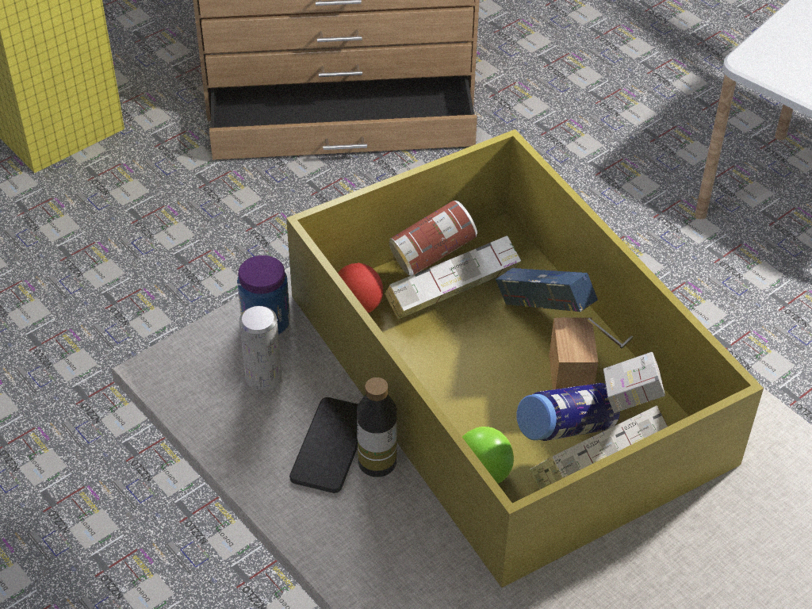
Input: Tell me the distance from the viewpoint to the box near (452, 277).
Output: Its depth is about 2.23 metres.
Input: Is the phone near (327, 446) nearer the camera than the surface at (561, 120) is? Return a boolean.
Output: true
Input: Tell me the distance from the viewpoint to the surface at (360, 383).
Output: 2.12 metres.
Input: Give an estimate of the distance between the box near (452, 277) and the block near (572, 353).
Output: Somewhere around 0.25 metres.
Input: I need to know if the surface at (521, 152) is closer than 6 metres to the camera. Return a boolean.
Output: true
